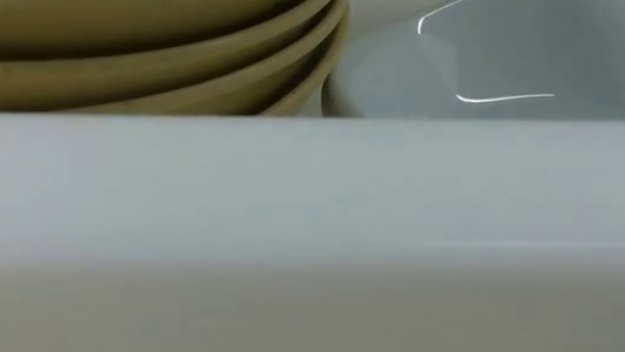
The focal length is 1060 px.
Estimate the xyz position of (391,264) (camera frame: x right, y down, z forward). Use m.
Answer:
(0.010, 0.011, 0.137)

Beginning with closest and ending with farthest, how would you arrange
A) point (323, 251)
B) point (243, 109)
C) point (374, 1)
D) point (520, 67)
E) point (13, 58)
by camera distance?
point (323, 251), point (13, 58), point (243, 109), point (520, 67), point (374, 1)

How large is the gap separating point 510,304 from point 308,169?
0.03 m

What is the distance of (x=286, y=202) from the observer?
5.49 inches

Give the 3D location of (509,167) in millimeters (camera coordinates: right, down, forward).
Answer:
(27, -1, 147)

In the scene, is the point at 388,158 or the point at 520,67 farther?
the point at 520,67

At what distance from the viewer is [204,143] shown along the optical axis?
14.6 centimetres

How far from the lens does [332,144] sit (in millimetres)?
147

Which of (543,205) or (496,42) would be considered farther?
(496,42)

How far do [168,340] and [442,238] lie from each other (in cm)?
4.1

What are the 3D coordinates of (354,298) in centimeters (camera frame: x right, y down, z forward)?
(0.6, 1.6, 14.0)

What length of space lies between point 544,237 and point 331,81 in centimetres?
16.7

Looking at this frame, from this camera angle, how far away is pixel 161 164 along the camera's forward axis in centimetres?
14.2

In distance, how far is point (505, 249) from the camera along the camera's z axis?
13.7 cm

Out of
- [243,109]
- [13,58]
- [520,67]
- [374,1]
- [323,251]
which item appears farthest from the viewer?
[374,1]

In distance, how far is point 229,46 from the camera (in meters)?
0.24

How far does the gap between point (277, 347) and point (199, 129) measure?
0.107 feet

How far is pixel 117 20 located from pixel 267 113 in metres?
0.06

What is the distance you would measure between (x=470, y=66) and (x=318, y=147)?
19.6 cm

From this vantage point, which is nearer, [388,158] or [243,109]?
[388,158]

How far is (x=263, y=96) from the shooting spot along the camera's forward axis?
268 millimetres

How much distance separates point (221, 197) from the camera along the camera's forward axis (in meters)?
0.14

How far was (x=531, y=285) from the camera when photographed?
14.0 cm
